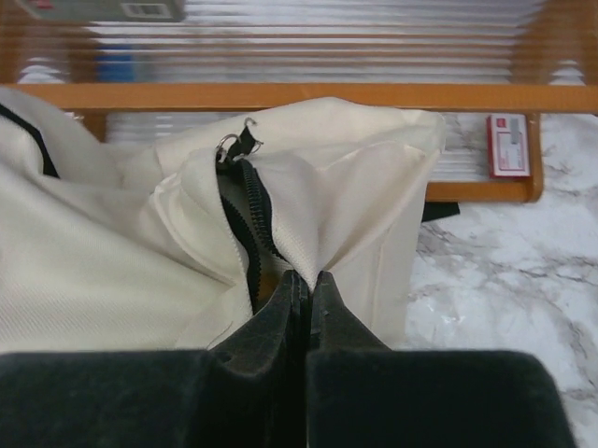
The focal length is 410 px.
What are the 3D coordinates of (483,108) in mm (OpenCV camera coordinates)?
(138, -86, 293)

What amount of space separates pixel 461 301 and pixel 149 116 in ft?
1.339

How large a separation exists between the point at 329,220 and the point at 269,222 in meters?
0.031

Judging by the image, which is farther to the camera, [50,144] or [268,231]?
[50,144]

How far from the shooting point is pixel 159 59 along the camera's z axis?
480 millimetres

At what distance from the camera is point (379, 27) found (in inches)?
17.01

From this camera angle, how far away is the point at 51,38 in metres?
0.364

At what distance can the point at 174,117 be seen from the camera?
47.8cm

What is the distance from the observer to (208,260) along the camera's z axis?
0.170 meters

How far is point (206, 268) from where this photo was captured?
0.564 feet

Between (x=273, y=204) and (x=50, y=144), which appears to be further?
(x=50, y=144)

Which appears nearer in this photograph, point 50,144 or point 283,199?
point 283,199

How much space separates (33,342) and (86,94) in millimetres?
212

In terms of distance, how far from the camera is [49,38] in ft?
1.184

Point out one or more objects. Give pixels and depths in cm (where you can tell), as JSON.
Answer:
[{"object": "small red-and-white box", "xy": [507, 144], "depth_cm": 41.3}, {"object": "bag", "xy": [332, 131]}]

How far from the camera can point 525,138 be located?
0.412 meters

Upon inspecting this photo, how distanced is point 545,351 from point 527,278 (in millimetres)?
79

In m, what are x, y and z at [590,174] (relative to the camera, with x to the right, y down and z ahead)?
(0.331, -0.057, 0.435)
